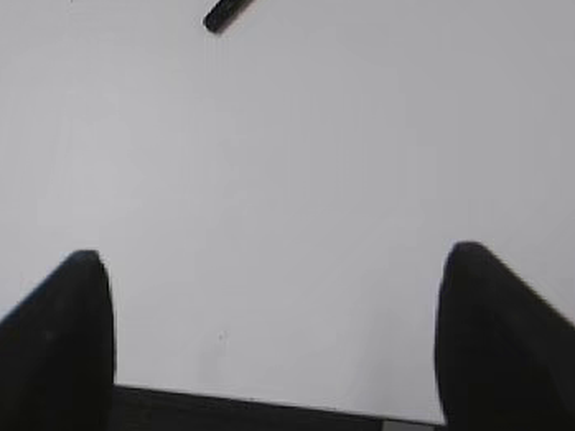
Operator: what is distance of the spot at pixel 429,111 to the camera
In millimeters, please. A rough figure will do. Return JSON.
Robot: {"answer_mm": 339}
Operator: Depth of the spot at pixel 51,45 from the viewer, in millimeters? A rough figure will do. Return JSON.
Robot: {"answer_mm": 345}
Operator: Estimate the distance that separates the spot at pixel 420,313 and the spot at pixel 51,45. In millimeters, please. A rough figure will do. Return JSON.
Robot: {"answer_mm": 191}
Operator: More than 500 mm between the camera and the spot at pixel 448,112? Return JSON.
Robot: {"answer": false}
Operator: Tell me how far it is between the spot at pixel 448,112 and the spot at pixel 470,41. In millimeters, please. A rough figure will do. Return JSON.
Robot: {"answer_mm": 36}
